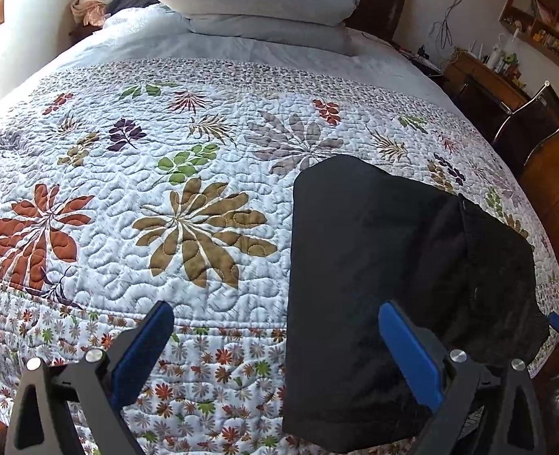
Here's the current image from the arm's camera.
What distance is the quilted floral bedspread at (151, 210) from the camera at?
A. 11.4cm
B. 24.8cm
B.

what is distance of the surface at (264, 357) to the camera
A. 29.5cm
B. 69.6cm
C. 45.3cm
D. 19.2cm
D.

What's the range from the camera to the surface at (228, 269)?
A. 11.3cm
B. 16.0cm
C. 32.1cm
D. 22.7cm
D.

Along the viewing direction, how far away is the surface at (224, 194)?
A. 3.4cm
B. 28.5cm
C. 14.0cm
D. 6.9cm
B.

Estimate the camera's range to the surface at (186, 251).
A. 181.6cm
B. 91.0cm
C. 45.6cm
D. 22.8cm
D.

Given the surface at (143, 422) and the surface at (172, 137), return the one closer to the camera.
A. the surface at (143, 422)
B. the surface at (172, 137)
A.

